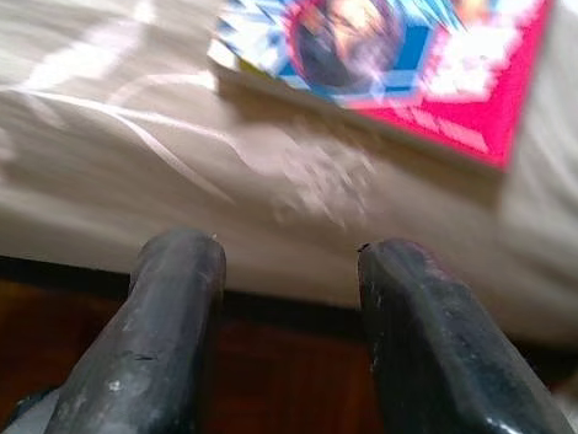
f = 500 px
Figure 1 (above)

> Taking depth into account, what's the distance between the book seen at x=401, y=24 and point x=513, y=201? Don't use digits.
ten centimetres
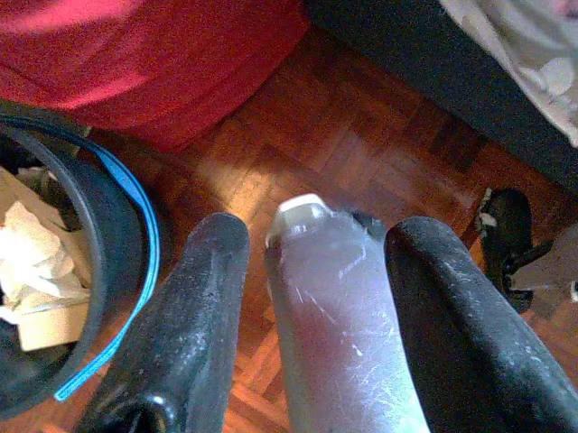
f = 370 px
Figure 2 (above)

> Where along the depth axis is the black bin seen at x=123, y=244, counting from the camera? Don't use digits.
thirty-nine centimetres
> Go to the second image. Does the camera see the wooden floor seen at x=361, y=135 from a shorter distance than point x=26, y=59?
no
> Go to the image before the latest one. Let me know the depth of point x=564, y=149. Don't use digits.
twenty-three centimetres
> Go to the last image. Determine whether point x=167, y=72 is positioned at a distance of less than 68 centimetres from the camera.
yes
